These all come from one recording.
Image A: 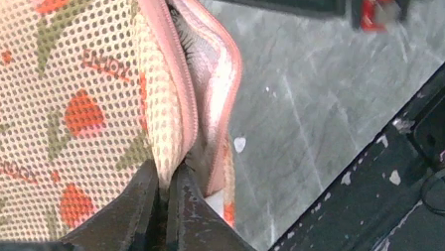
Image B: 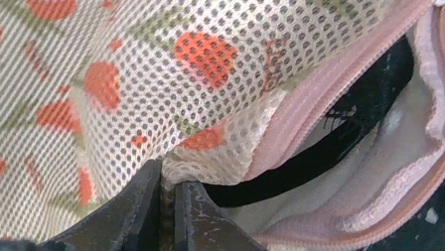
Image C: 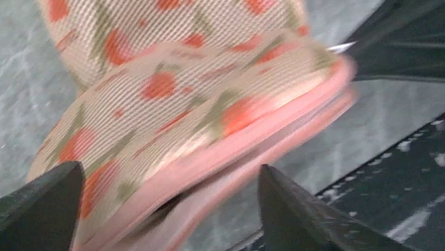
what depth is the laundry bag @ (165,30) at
Roughly 26.9cm.
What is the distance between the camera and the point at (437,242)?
Roughly 39.2cm.
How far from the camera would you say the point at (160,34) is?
Roughly 26.9cm.
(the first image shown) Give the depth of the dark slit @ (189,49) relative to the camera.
Roughly 13.8cm.
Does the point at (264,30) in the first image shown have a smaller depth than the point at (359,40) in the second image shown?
Nope.
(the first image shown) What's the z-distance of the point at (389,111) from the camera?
Roughly 33.6cm.
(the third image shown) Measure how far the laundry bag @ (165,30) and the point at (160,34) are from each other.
Roughly 0.4cm.
